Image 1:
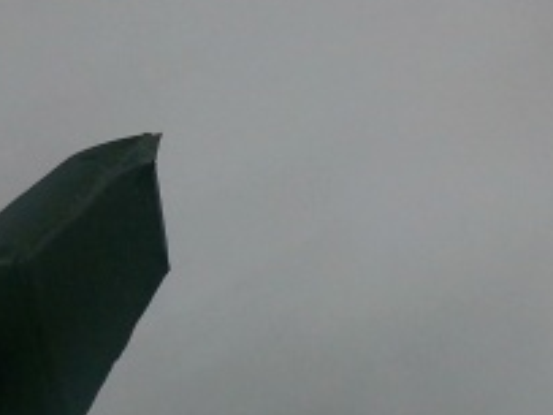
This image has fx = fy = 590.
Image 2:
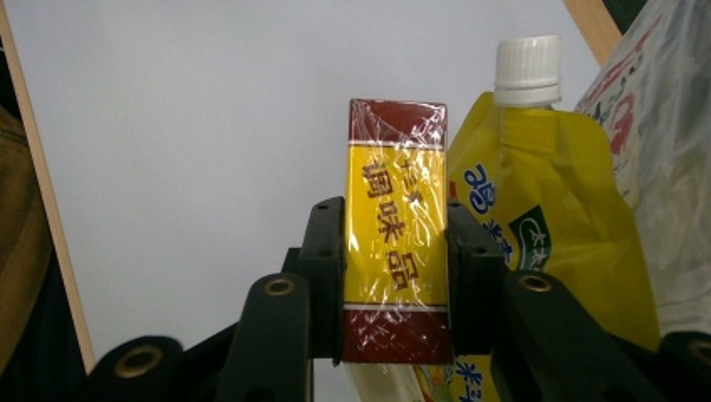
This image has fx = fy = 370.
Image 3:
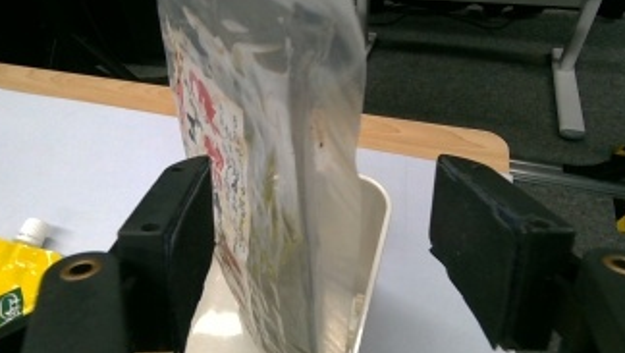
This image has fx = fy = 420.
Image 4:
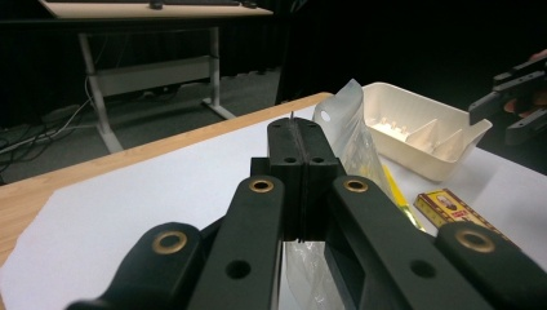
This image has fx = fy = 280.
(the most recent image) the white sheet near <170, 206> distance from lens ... 38.2 cm
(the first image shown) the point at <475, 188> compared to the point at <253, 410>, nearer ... the point at <253, 410>
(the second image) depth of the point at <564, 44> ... 37.8 cm
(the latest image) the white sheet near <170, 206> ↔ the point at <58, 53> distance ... 190.7 cm
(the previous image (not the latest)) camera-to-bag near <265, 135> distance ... 11.0 cm
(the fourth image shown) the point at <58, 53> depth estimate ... 171.0 cm
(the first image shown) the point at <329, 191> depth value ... 23.4 cm
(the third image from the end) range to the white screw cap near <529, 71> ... 11.6 cm
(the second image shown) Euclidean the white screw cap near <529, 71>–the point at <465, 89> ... 24.4 cm
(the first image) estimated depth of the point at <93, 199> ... 8.1 cm
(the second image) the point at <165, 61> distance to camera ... 30.4 cm
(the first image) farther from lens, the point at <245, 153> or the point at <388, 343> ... the point at <245, 153>
